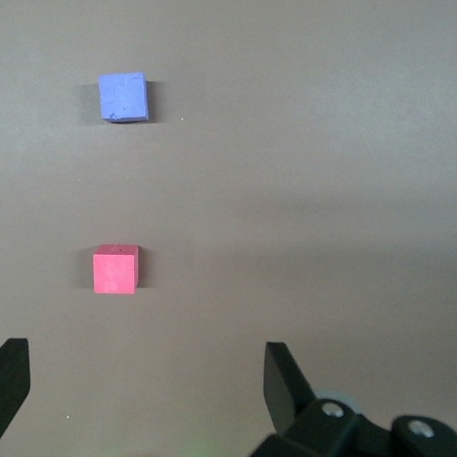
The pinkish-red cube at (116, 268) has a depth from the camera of 578mm.
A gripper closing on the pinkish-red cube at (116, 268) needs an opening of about 66mm.
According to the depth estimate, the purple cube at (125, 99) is 541mm from the camera.
